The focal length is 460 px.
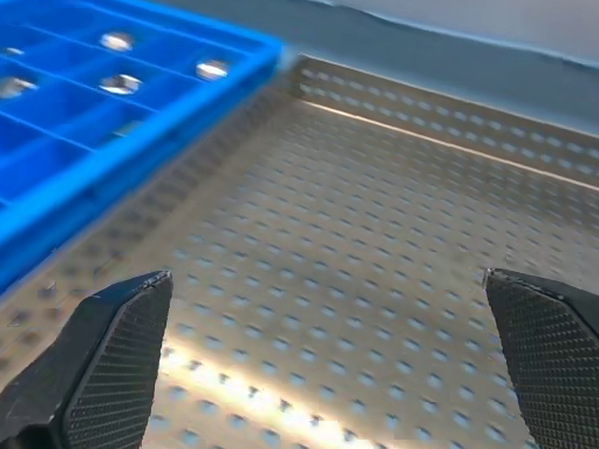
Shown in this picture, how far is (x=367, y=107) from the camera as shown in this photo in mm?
433

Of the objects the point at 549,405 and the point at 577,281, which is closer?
the point at 549,405

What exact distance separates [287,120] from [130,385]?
36.4 centimetres

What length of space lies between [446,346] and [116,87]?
30.2cm

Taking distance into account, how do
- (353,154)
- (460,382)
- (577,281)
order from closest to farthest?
(460,382)
(577,281)
(353,154)

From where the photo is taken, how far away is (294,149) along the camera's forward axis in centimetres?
38.4

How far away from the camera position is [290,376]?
0.229m

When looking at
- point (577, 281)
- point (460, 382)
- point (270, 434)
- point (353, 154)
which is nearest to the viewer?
point (270, 434)

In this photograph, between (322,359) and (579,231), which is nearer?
(322,359)

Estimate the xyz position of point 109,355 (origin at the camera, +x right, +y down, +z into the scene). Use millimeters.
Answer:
(-28, 19, 67)

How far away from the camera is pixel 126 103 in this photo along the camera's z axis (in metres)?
0.318

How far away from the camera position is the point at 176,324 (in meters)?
0.241

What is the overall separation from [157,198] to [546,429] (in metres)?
0.239

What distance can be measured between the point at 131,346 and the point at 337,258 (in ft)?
0.737

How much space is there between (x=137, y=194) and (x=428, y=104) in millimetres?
271

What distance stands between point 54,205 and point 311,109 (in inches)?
11.16

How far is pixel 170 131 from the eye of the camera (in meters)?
0.277

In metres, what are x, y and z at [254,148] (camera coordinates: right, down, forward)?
(-0.036, -0.061, 0.375)

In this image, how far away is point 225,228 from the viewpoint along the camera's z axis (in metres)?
0.301

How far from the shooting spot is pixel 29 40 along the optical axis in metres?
0.388

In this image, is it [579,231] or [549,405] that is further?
[579,231]

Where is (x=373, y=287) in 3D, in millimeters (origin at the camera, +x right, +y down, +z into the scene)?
(44, 38, 282)

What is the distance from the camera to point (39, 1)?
1.301ft
